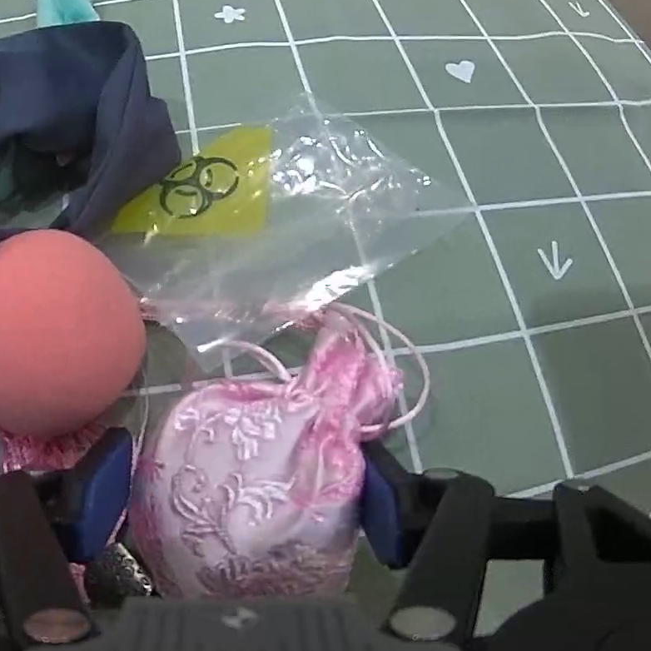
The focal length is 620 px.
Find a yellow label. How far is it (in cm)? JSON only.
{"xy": [232, 184], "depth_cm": 20.5}
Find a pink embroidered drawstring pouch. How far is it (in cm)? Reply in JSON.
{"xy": [252, 487], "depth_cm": 12.3}
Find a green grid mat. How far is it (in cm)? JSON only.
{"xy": [419, 12], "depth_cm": 25.9}
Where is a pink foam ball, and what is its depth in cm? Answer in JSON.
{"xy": [48, 333], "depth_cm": 13.3}
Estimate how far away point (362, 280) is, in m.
0.189
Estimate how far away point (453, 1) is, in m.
0.265
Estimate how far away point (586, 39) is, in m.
0.253
